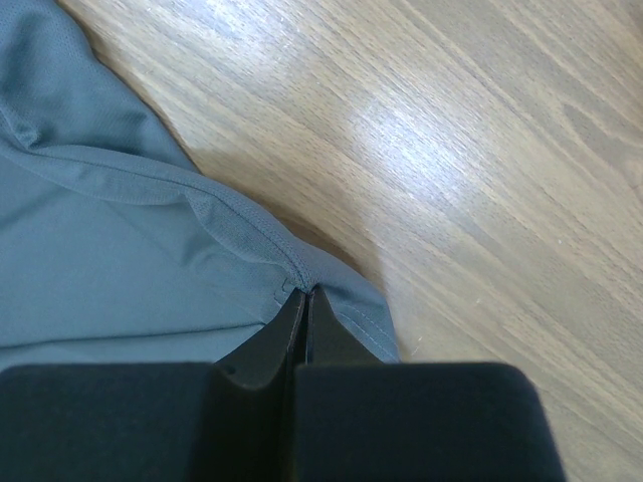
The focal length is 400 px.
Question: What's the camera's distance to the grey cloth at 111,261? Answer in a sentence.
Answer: Measured from the camera, the grey cloth at 111,261 is 21.8 centimetres away.

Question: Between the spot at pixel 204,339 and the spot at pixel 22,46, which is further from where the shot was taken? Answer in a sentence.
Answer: Looking at the spot at pixel 22,46 and the spot at pixel 204,339, the one further back is the spot at pixel 204,339.

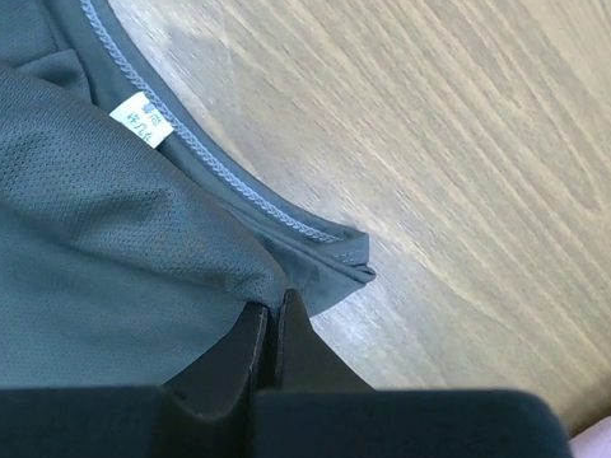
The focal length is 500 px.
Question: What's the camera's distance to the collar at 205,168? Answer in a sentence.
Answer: Measured from the camera, the collar at 205,168 is 20.2 centimetres away.

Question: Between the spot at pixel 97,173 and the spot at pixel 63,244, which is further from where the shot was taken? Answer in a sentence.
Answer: Looking at the spot at pixel 63,244 and the spot at pixel 97,173, the one further back is the spot at pixel 63,244.

